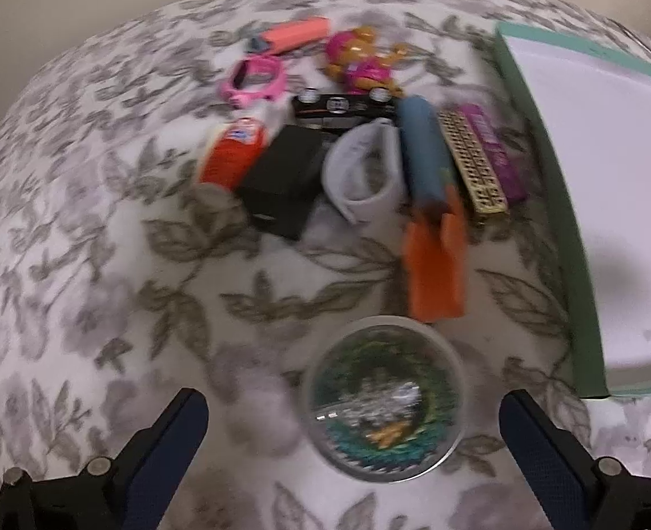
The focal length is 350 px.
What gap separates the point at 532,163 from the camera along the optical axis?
0.197 m

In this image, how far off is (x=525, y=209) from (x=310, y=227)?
5.08 inches

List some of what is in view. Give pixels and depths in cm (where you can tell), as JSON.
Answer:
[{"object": "glue bottle", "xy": [230, 154], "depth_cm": 17.7}, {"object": "clear round container", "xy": [385, 400]}, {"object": "blue-grey case", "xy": [424, 157], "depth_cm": 16.8}, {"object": "pink watch", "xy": [256, 80], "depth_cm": 26.7}, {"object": "gold patterned bar", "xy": [475, 166], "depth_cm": 18.6}, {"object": "white band", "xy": [364, 171]}]

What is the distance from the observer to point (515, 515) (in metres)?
0.122

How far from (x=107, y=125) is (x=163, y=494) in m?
0.349

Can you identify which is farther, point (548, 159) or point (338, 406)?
point (548, 159)

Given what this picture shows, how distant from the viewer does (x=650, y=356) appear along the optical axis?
0.442ft

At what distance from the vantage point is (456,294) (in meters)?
0.139

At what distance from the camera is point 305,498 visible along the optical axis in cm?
14.3

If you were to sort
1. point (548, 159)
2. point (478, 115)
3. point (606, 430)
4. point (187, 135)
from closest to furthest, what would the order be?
point (606, 430) < point (548, 159) < point (478, 115) < point (187, 135)

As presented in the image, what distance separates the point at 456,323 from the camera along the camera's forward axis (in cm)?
16.7

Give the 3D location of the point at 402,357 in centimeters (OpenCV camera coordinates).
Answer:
(3.2, 3.8, 13.9)

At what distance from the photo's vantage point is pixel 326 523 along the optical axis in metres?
0.137

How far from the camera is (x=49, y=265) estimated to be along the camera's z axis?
230 mm

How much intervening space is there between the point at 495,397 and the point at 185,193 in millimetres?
228

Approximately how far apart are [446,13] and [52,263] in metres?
0.432

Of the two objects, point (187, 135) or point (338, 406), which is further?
point (187, 135)

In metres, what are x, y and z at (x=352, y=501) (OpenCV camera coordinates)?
(0.011, 0.112, 0.140)
